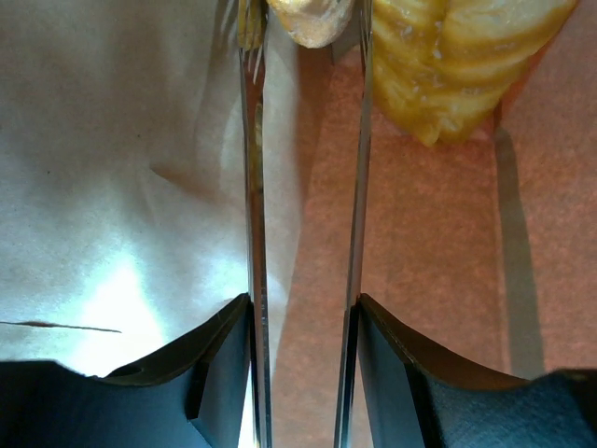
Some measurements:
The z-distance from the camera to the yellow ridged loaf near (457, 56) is 7 inches.
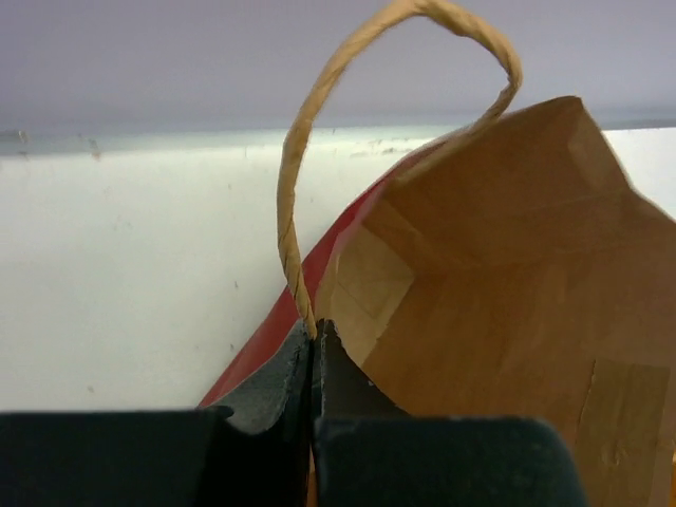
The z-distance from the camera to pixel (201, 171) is 18 inches.
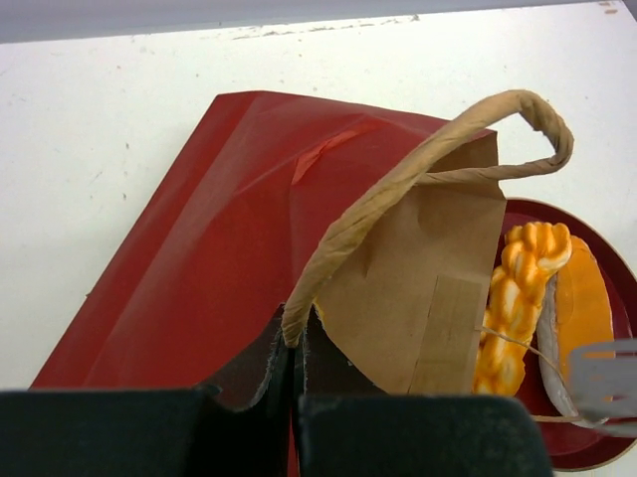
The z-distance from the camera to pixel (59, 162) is 16 inches.
